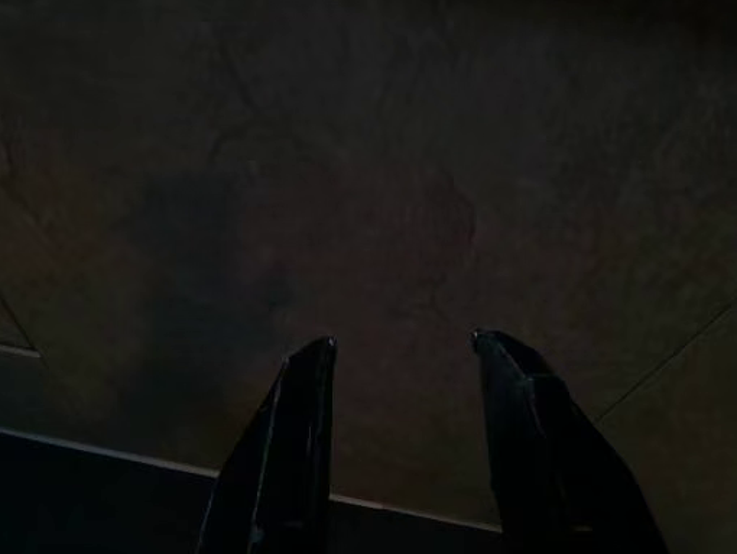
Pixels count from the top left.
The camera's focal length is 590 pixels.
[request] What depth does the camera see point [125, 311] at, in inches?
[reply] 17.3
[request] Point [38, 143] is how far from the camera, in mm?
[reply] 317
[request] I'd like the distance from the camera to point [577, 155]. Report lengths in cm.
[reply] 27.4
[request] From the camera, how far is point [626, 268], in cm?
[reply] 32.8
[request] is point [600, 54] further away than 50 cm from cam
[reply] no
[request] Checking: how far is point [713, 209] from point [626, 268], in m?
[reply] 0.055
